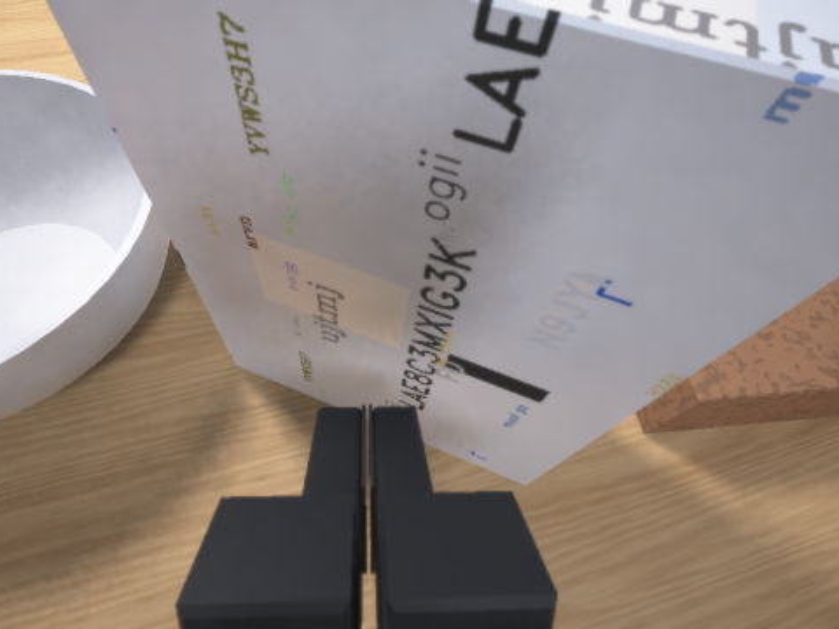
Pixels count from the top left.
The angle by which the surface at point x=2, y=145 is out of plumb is 26°.
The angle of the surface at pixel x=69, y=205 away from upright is 54°.
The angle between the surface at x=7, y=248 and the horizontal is 0°.
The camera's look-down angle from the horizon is 58°.
